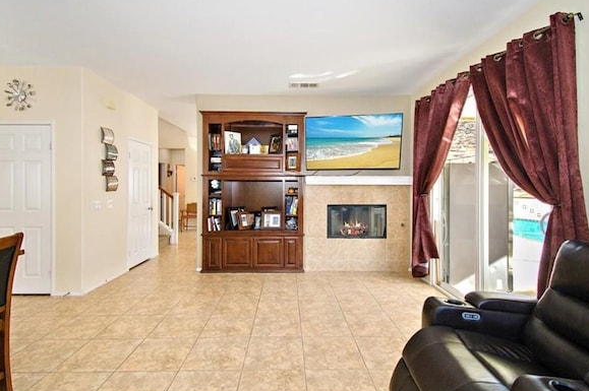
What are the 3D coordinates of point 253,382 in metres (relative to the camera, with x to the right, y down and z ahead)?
(-0.29, 1.32, 2.30)

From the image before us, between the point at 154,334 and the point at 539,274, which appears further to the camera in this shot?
the point at 154,334

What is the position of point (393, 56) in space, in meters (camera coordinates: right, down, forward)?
(1.13, -1.60, 3.75)

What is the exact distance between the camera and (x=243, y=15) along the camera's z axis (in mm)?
2818

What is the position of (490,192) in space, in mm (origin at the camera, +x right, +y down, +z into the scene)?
(2069, -31, 3461)

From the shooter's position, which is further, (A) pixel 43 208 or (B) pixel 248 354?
(A) pixel 43 208

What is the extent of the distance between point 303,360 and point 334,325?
72 centimetres

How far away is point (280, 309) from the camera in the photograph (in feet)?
12.1

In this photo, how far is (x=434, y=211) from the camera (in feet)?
15.1

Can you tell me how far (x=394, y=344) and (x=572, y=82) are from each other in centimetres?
237

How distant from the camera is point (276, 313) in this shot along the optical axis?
3.56 m

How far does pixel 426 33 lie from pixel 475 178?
63.5 inches

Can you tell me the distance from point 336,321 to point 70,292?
332 centimetres

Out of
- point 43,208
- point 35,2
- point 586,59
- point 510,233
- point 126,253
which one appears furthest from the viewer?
point 126,253

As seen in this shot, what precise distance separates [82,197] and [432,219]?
4.66 m

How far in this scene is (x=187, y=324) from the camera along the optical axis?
3.27 metres

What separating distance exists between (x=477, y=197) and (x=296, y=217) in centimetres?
266

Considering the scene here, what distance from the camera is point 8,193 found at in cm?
405

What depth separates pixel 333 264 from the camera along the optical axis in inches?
210

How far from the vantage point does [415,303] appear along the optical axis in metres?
3.88

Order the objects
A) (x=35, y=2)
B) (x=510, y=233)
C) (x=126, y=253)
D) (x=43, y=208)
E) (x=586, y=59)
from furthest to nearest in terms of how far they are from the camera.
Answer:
(x=126, y=253), (x=43, y=208), (x=510, y=233), (x=35, y=2), (x=586, y=59)

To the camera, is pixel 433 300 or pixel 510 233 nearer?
pixel 433 300

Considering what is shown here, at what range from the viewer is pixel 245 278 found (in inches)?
192
